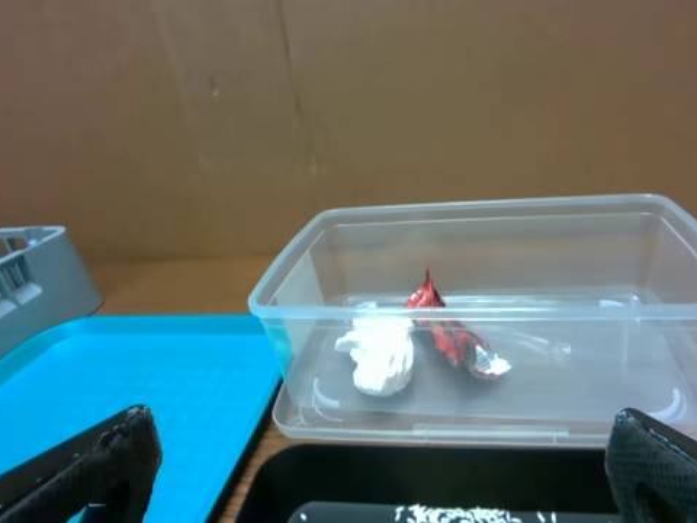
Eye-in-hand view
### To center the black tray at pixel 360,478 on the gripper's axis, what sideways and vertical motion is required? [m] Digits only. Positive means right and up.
(-0.013, -0.166)

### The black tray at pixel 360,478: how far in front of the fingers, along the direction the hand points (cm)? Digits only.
13.1

